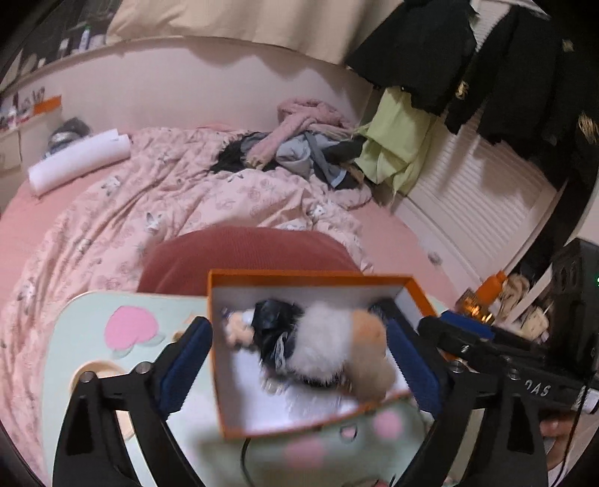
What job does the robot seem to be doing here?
It seems to be picking up or putting away the soft, fluffy items at the table.
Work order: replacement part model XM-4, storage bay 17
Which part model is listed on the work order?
XM-4
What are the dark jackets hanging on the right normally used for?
Wearing to keep warm
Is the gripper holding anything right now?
No, nothing appears to be gripped
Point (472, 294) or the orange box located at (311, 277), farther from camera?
point (472, 294)
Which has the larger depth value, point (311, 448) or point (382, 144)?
point (382, 144)
